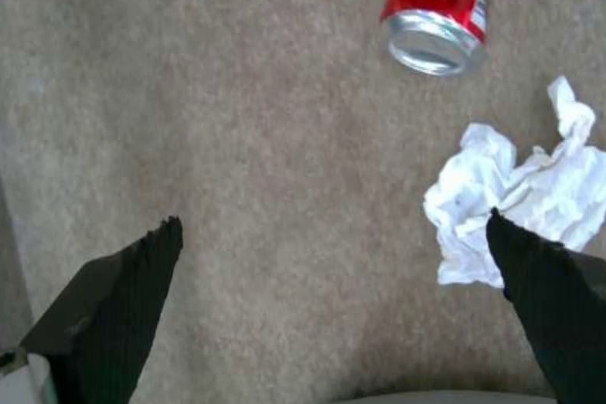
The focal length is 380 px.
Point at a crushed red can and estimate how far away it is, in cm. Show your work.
Pixel: (433, 15)
Opposite edges: (383, 9), (486, 16)
Apparent size = sqrt((486 - 383)**2 + (16 - 9)**2) = 103 px
Actual size ~ 5.0 cm
Depth = focal length * actual size / apparent size = 380 * 5.0 / 103 = 18.4 cm
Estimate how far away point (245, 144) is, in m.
0.304
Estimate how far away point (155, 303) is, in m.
0.105
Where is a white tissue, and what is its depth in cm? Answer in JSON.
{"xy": [559, 195], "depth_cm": 20.3}
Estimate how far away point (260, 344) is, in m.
0.355
